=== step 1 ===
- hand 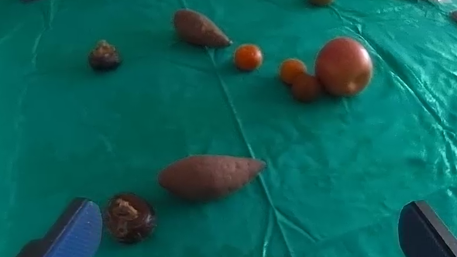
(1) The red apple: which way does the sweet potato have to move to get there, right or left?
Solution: right
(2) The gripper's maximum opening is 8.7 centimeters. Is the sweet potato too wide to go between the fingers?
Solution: no
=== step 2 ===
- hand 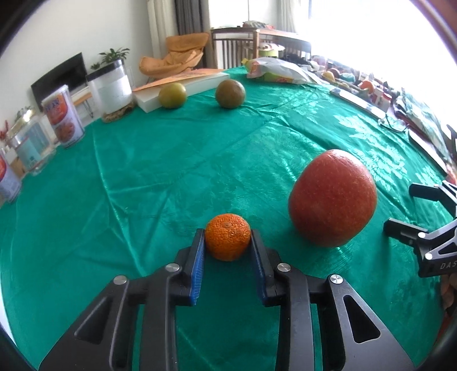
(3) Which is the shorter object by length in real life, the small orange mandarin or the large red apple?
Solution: the small orange mandarin
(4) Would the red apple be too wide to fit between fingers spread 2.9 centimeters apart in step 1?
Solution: yes
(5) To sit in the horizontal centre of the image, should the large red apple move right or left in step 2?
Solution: left
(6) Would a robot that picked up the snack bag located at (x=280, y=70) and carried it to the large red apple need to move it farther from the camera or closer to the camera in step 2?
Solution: closer
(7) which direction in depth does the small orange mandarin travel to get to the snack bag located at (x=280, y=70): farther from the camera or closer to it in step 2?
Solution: farther
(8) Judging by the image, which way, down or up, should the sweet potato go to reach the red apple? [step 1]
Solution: up
